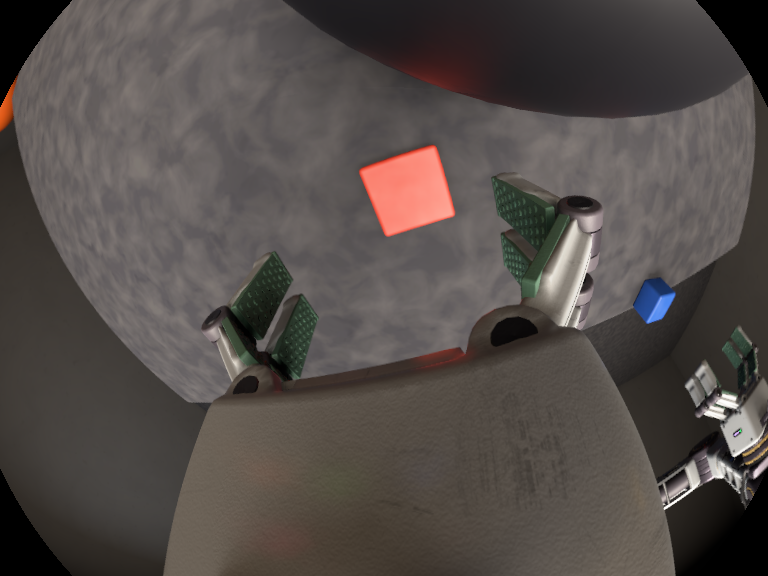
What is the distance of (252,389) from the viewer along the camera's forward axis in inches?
1.88

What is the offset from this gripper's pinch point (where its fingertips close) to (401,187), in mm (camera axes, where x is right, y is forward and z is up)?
(11, 81, 70)

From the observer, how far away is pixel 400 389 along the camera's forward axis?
0.036 m

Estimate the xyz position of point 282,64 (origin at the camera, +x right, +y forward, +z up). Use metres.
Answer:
(-0.085, 0.144, 0.187)

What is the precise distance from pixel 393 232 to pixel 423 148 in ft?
0.270

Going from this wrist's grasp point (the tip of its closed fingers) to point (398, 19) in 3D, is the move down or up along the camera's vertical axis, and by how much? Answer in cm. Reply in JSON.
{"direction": "up", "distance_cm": 5.3}

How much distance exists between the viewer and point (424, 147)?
0.189m

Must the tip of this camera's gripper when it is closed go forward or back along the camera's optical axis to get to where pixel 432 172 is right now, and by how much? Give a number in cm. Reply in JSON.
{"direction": "forward", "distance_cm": 7.2}

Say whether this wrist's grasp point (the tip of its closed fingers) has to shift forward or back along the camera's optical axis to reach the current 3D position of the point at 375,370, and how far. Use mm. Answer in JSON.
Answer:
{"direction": "back", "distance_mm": 81}

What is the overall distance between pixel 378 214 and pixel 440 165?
0.071 m

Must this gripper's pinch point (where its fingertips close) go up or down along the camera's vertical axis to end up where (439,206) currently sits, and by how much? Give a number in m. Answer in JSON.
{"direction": "up", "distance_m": 0.057}

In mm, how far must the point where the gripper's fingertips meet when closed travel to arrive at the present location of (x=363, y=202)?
117

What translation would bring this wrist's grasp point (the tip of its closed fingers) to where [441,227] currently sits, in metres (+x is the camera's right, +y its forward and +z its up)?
(0.051, 0.111, 0.042)

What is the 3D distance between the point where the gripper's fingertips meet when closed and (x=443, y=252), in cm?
14.1

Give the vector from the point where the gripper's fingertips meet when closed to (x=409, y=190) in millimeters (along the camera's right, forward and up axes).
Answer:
(18, 82, 68)

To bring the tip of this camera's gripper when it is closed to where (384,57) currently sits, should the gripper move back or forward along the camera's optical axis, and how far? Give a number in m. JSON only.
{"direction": "back", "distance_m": 0.061}

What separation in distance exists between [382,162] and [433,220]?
0.231ft

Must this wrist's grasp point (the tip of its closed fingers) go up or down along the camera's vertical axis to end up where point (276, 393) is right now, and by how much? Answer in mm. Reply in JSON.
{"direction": "down", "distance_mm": 37}

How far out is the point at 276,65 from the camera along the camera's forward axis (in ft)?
0.473

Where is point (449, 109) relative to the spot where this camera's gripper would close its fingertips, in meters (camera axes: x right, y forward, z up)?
(0.050, 0.044, 0.132)
